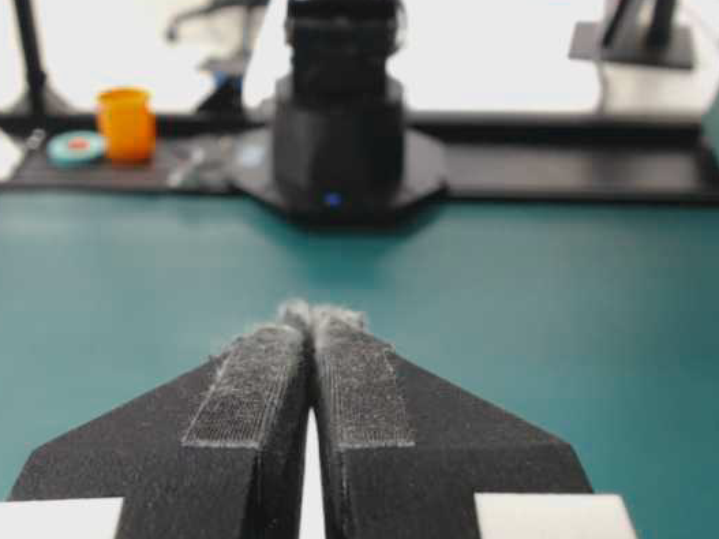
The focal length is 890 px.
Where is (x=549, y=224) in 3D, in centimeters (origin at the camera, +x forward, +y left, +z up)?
(80.8, -17.0, 4.0)

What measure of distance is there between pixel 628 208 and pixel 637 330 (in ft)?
0.69

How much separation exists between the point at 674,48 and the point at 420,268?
0.75 metres

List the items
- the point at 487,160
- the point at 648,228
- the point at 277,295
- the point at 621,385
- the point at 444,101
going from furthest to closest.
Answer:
the point at 444,101, the point at 487,160, the point at 648,228, the point at 277,295, the point at 621,385

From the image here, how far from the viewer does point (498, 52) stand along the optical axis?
4.059ft

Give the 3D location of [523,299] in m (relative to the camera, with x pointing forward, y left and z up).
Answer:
(0.694, -0.127, -0.023)

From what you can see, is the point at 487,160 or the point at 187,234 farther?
the point at 487,160

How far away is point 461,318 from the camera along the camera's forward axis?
668 mm

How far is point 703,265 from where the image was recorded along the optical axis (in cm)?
75.2

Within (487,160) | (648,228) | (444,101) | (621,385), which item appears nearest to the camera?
(621,385)

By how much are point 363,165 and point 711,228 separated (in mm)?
319

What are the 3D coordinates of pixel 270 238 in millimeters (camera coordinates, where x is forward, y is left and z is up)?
(766, 77, 27)

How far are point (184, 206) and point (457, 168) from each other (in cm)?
27.5

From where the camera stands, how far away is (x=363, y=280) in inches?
27.96

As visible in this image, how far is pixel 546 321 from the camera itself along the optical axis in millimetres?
668

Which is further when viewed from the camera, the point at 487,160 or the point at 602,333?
the point at 487,160

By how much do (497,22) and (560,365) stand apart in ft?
2.87

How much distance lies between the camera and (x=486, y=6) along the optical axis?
145.1cm

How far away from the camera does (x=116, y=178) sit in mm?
858

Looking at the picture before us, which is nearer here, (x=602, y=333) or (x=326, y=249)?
(x=602, y=333)

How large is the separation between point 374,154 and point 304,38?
0.387 feet

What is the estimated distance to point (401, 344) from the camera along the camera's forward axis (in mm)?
634

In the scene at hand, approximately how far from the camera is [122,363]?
0.60 meters
